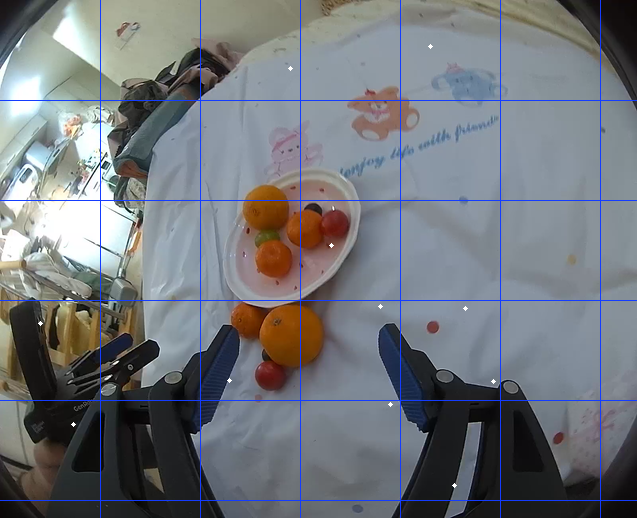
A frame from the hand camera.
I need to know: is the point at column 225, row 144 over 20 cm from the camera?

Yes.

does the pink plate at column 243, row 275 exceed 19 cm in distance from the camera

Yes.

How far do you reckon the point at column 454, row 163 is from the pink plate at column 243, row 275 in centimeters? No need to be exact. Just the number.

30

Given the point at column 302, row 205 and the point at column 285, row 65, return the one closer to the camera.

point at column 302, row 205

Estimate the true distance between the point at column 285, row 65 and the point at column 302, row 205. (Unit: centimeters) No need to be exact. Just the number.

56

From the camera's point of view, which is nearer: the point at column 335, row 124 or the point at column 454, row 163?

point at column 454, row 163

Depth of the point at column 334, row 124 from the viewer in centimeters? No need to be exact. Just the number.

35

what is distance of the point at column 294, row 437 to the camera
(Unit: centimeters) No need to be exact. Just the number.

19

